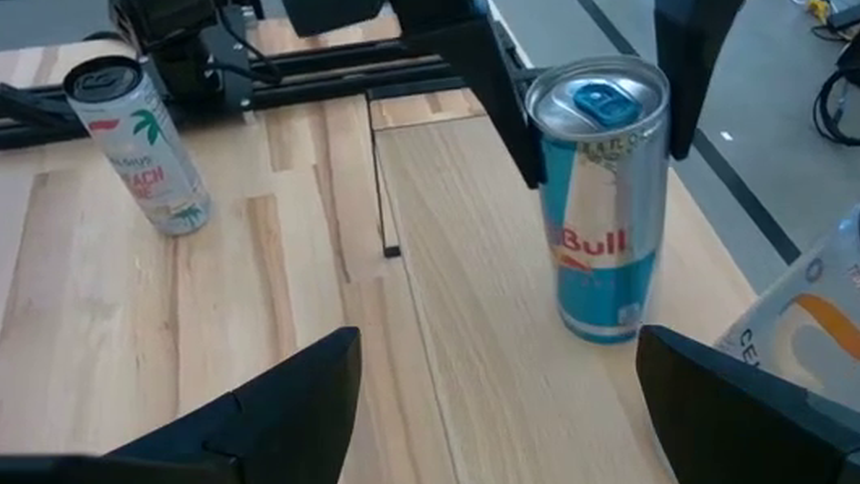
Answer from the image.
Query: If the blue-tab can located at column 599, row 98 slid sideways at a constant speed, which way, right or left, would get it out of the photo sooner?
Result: right
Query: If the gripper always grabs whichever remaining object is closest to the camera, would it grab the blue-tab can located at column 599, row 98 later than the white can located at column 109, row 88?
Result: no
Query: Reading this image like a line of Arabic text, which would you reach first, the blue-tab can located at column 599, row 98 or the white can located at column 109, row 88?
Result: the blue-tab can
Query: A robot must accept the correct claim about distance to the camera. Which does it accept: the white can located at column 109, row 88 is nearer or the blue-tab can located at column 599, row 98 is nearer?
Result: the blue-tab can is nearer
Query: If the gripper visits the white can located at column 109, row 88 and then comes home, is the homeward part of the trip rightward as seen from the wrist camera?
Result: yes
